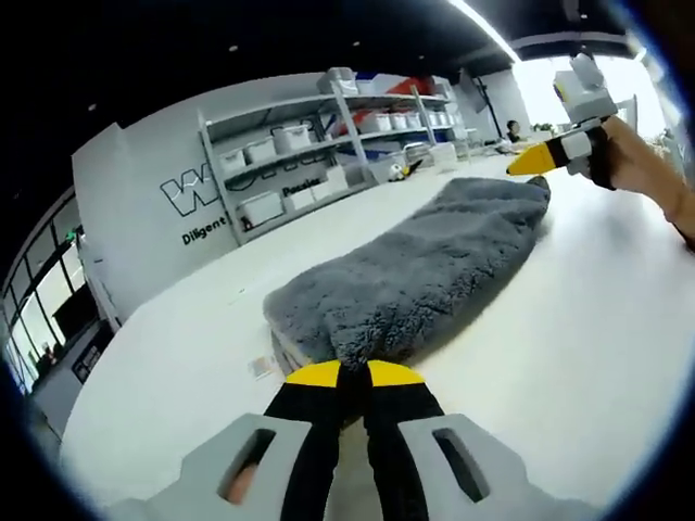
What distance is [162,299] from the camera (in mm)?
570

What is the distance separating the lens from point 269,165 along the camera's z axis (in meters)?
2.380

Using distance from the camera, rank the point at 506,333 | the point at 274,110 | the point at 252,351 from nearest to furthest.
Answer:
the point at 506,333 → the point at 252,351 → the point at 274,110

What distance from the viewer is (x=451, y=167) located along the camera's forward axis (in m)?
0.903

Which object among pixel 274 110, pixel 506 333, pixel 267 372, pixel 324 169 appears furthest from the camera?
pixel 324 169

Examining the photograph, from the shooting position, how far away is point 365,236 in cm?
40.2

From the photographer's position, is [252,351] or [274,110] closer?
[252,351]

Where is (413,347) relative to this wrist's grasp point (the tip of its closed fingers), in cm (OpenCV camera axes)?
(4.0, 0.4, 0.5)

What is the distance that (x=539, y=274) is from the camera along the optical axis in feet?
0.481

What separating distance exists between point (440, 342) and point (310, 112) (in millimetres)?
3084

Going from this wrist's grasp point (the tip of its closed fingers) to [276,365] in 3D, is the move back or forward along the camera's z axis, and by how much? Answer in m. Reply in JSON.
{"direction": "forward", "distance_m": 0.037}

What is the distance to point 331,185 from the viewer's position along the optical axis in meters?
2.426

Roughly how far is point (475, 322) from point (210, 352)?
10.08 inches

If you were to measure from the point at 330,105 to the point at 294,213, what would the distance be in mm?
1561

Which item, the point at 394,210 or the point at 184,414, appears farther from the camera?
the point at 394,210

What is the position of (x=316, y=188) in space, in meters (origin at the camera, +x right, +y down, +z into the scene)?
(-0.361, -0.729, 2.276)

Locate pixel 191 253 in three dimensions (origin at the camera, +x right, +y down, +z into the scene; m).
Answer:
(-1.735, -0.061, 2.060)

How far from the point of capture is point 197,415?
119 millimetres

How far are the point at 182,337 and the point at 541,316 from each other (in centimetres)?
41.0

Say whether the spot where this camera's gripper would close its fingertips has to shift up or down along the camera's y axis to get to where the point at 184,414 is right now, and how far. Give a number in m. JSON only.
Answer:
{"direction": "down", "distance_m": 0.079}

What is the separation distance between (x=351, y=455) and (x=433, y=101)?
178.80 inches

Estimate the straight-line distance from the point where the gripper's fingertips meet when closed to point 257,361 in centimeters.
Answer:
9.8

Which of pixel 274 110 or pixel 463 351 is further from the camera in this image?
pixel 274 110

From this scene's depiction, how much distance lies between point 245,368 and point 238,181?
2.581m

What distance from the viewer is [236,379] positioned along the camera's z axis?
15.5 cm

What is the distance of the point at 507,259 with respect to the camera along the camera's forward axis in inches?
6.06

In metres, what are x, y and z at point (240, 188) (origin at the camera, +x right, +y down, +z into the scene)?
(-1.246, -0.794, 2.282)
